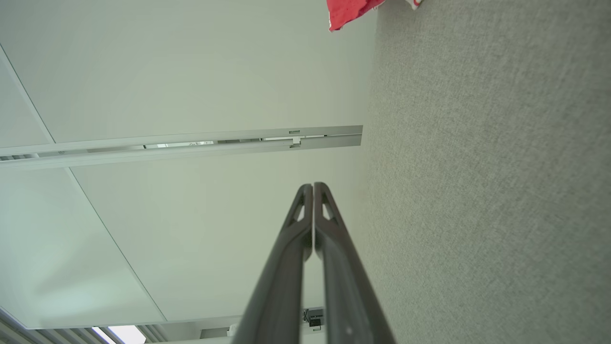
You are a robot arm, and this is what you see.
**Does the point at (510, 303) lie beyond 10 cm of the camera? Return JSON.**
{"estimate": true}

**the camera and the point at (171, 35) less than 40 cm apart? Return JSON.**
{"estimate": false}

**Under 30 cm from the camera, the point at (364, 46)? Return JSON.**
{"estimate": false}

**Please tell me the depth of the point at (157, 213) as seen from the camera. [centimetres] Return JSON.**
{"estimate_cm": 91.2}

**I'd like the distance from the camera to the point at (226, 229). [centimetres] Return JSON.**
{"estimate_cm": 97.6}

**So how far away from us is the point at (233, 209) in this picture in centimetres? Return JSON.**
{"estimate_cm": 92.5}

**Quick one: depth of the point at (405, 170) in centimetres? Return JSON.**
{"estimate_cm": 25.0}

**Between the point at (171, 35) and the point at (510, 303), how far is it in centimetres? Return JSON.**
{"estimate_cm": 80.4}

